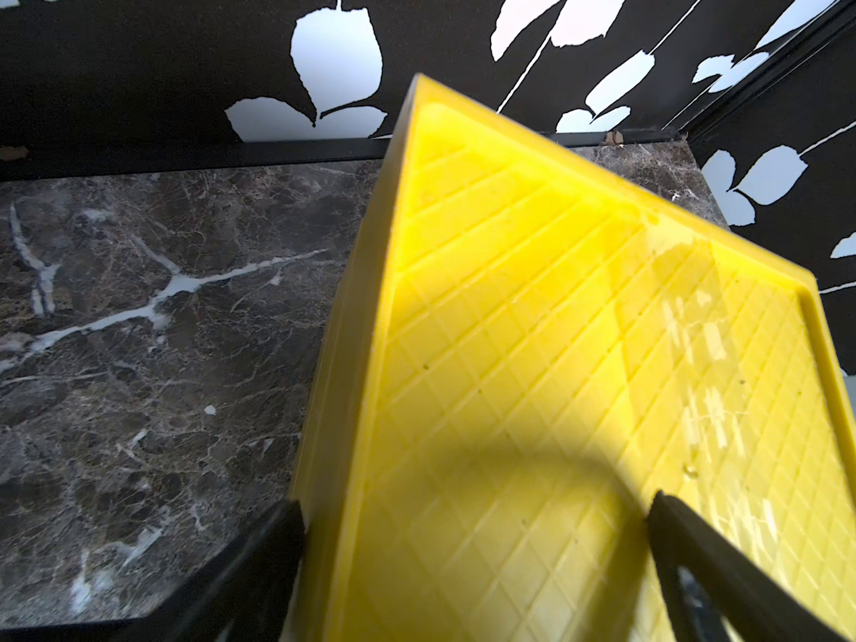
Q: How far are the gripper fingertips from the yellow box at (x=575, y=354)?
A) 3cm B) 5cm
A: B
